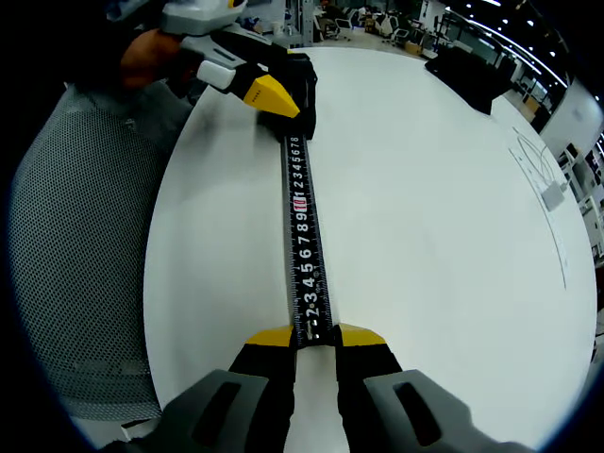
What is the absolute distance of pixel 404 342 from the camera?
0.379 feet

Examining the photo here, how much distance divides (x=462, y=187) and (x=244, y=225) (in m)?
0.226

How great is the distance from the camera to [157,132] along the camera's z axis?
19.8 cm

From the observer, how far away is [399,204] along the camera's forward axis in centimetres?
16.1

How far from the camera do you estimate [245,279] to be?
0.451ft

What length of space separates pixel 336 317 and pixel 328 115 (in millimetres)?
218

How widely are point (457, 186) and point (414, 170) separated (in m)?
0.055

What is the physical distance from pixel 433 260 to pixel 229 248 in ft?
0.536

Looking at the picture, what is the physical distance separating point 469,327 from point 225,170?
0.269 m

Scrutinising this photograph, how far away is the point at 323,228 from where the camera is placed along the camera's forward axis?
0.153 metres

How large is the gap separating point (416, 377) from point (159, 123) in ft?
1.201

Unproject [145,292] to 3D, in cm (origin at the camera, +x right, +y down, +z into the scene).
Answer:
(-14.9, 5.5, 13.1)

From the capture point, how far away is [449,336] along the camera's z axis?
0.370ft

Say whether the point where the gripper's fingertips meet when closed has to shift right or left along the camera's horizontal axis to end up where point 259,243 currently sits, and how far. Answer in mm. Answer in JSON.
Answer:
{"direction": "left", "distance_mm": 43}

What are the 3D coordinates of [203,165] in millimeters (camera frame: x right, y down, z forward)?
(-115, -71, 187)

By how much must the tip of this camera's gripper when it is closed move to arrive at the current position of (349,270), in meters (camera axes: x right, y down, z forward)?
(0.024, -0.034, 0.014)

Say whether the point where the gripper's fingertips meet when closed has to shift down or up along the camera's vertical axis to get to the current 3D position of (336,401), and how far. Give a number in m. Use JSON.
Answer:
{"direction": "down", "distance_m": 0.054}

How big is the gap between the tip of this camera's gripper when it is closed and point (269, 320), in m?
0.032

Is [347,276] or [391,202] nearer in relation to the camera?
[347,276]

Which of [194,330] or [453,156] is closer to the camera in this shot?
[194,330]

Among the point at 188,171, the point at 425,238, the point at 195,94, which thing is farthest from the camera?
the point at 195,94

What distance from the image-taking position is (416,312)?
12.4cm

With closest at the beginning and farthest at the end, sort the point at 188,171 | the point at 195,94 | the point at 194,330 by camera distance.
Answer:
the point at 194,330
the point at 188,171
the point at 195,94

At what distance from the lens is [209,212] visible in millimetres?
162

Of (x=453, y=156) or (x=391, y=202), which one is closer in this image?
(x=391, y=202)

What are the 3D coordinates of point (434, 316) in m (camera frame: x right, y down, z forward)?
(0.095, 0.065, 0.121)

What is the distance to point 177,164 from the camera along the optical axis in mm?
192
